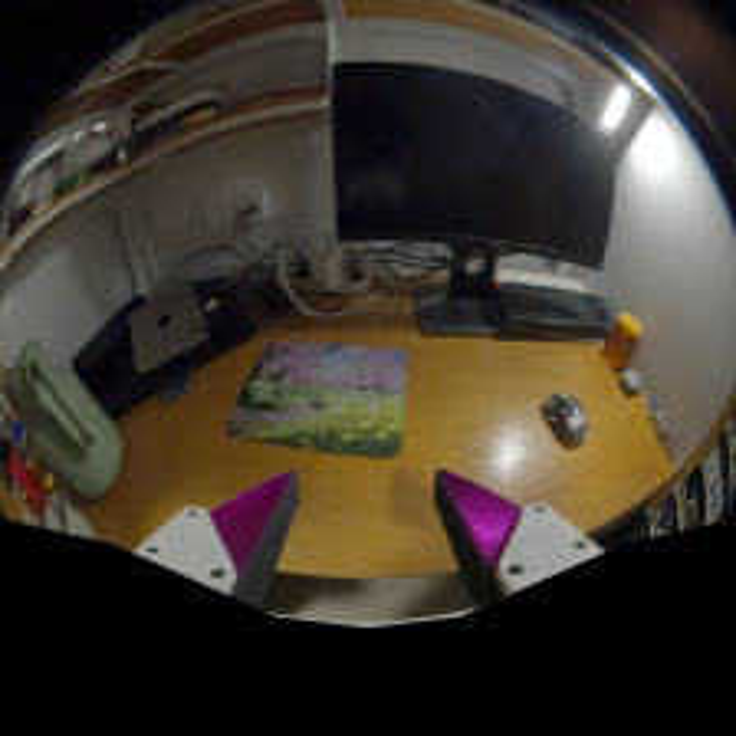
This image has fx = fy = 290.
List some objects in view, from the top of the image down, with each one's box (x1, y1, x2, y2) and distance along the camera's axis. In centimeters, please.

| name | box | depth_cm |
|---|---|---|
| wall power socket | [230, 187, 273, 227] | 58.2 |
| wall power socket | [204, 197, 233, 230] | 58.0 |
| black keyboard | [496, 283, 611, 342] | 52.5 |
| silver laptop | [131, 286, 207, 375] | 51.1 |
| floral mouse pad | [227, 342, 407, 457] | 44.0 |
| computer mouse | [542, 394, 588, 447] | 36.6 |

